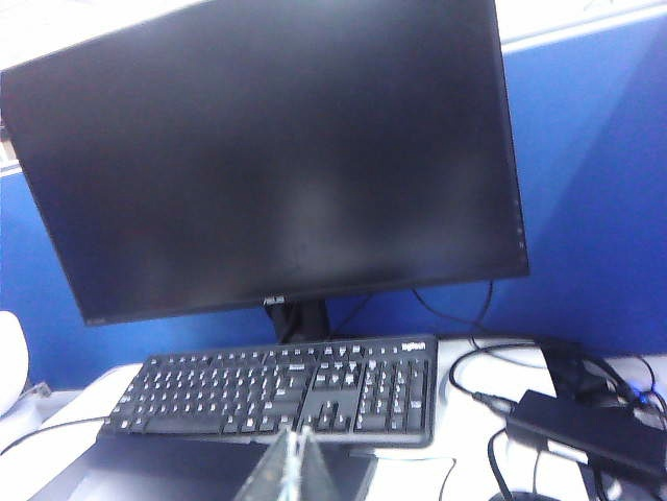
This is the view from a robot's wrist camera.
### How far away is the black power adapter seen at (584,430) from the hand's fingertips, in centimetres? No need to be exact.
It's 43 cm.

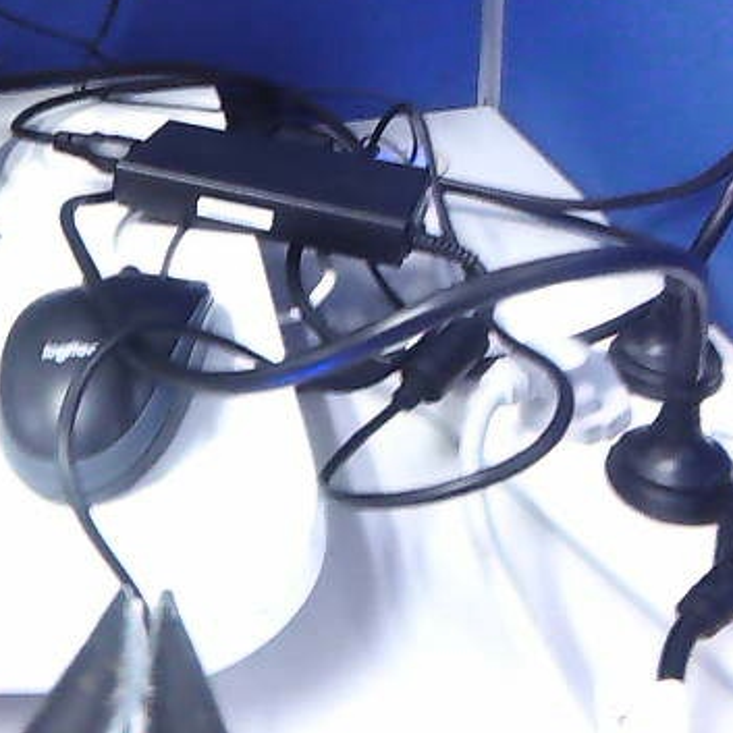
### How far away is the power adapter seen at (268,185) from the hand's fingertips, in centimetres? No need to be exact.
It's 31 cm.

